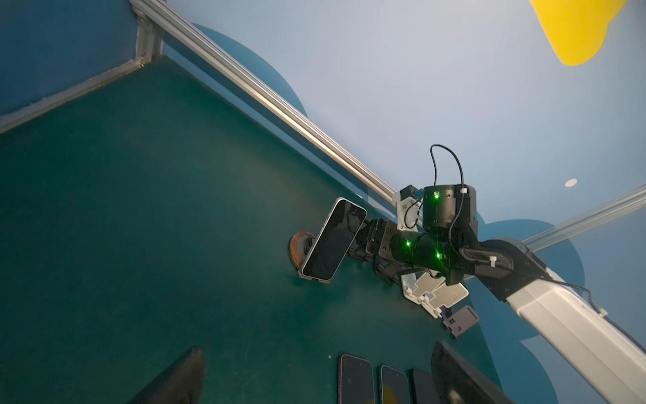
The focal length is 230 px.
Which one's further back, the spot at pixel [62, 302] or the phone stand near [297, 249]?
the phone stand near [297, 249]
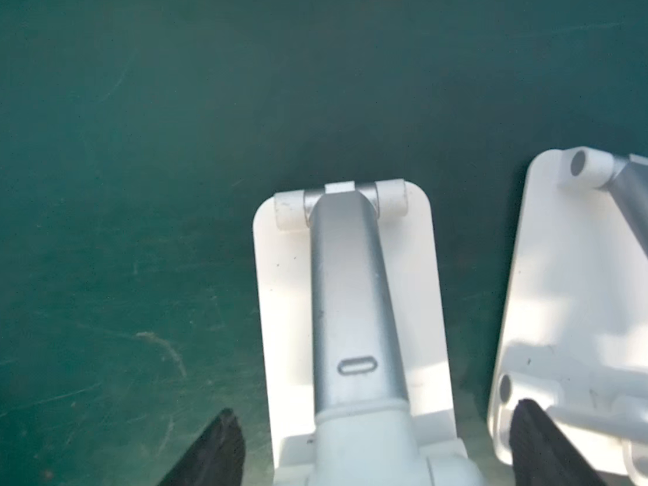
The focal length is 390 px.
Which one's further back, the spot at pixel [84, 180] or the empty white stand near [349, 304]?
the spot at pixel [84, 180]
